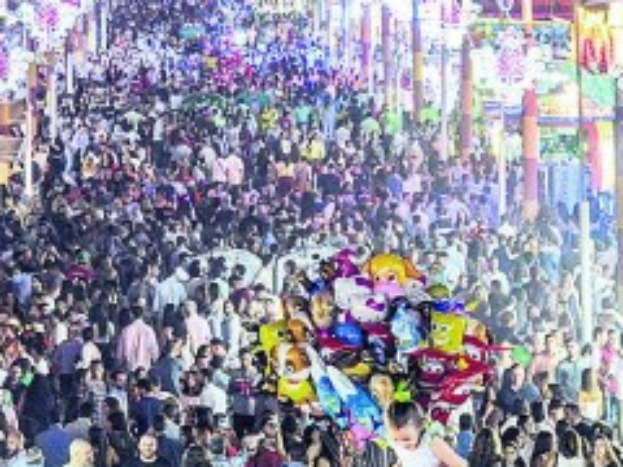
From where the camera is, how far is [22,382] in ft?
94.8

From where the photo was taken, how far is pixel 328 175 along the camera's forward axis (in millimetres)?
50198

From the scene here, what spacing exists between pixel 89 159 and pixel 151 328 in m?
25.4

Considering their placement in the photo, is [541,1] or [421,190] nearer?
[421,190]

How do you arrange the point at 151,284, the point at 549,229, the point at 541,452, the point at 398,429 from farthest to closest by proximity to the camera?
the point at 549,229, the point at 151,284, the point at 541,452, the point at 398,429

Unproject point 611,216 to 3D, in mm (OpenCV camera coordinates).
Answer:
(4224, -238, 46629)

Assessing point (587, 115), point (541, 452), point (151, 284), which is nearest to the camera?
point (541, 452)

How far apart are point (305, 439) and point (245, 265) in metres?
15.3

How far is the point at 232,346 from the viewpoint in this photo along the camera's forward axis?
32.9 m

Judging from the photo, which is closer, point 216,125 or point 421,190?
point 421,190

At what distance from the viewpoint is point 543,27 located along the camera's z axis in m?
58.5

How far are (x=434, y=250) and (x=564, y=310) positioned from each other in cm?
333

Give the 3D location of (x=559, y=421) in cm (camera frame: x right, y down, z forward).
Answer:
(172, 131, 2294)

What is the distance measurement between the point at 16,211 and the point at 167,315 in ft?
57.5

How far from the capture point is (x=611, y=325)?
1348 inches

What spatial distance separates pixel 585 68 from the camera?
44.9 meters

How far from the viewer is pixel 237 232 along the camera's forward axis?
43440 mm

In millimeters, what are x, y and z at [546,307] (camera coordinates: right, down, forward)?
(2675, 843, 37681)

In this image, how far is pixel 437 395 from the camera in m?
15.8

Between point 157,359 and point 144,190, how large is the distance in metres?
19.1

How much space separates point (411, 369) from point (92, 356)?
44.9ft

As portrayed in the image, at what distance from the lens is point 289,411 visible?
949 inches

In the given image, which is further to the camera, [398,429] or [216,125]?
[216,125]
